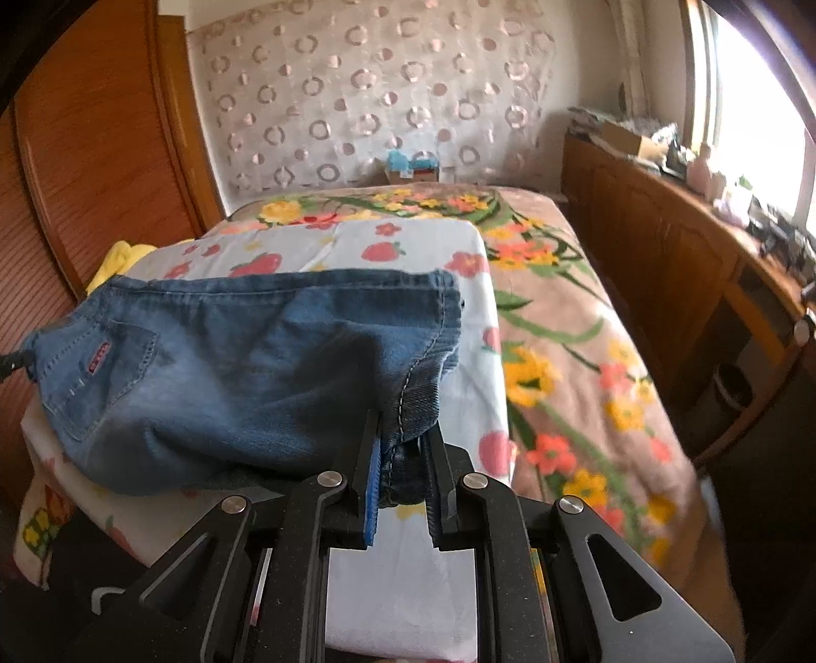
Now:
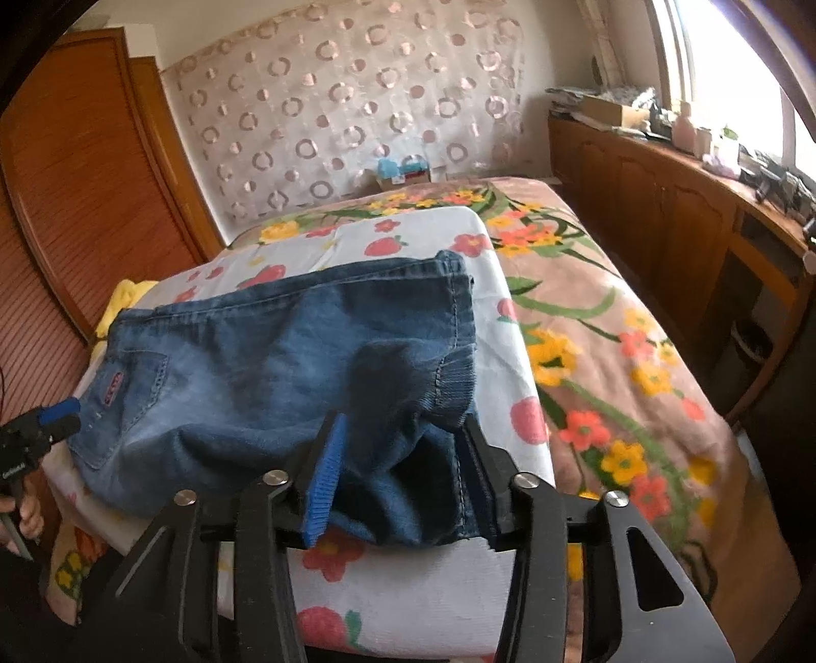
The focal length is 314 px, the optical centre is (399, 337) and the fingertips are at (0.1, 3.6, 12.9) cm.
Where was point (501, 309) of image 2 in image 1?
[486, 338]
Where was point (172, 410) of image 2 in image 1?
[157, 389]
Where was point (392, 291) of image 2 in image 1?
[383, 300]
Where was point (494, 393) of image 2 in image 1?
[467, 421]
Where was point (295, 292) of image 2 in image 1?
[290, 290]
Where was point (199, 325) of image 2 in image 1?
[191, 307]
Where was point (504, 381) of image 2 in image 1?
[477, 411]
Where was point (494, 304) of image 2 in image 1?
[481, 332]
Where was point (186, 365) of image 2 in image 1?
[175, 346]
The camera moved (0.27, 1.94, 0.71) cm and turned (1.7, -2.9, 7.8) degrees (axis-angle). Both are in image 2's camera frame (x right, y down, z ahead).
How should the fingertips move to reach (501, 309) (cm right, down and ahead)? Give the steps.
Match in image 1: (486, 338)
Lens distortion: small
Corrected for the turn = (486, 338) rotated by (-1.7, 2.9, -7.8) degrees = (503, 334)
Parallax in y = 334 - 309 = 25 px
Pixels from centre = 334 - 337 = -3 px
Depth = (focal length * move down - pixels from centre * move ahead) / parallax = (314 * 1.94 - (-3) * 0.71) / 25 = (609.16 - (-2.13)) / 25 = 611.29 / 25 = 24.5 cm
Right of the camera ≈ 8.3 cm
Down from the camera ≈ -2.2 cm
Offset = (right, down, depth) - fingertips = (8.3, -2.2, 24.5) - (0.1, 3.6, 12.9) = (8.2, -5.8, 11.6) cm
Is that point where the fingertips would close? no
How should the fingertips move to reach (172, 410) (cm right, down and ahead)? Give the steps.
Match in image 1: (157, 389)
Lens distortion: too large to triangulate
Depth ≈ 20.0 cm
Right of the camera ≈ -18.4 cm
Down from the camera ≈ 5.9 cm
Offset = (right, down, depth) - fingertips = (-18.4, 5.9, 20.0) - (0.1, 3.6, 12.9) = (-18.5, 2.3, 7.1) cm
Is that point where the fingertips would close? no
